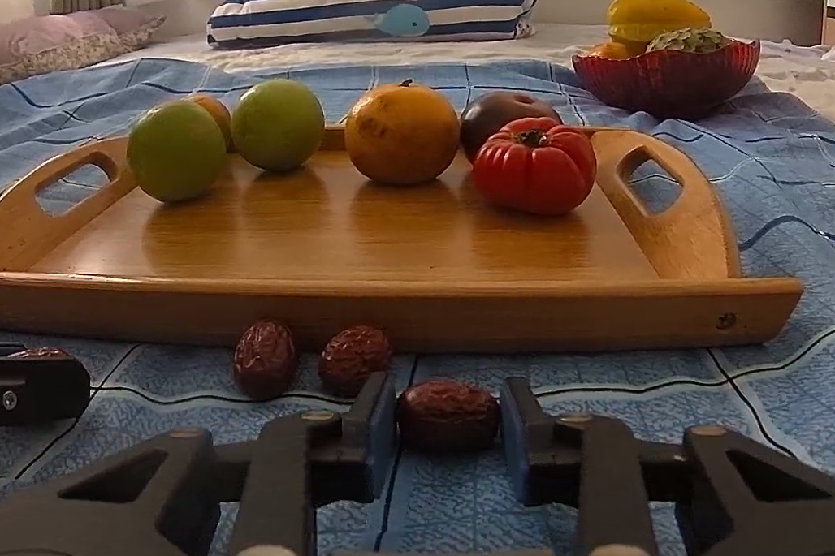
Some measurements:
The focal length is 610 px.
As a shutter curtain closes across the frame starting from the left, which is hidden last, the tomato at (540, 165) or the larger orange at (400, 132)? the tomato
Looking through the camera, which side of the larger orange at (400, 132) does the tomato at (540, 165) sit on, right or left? right
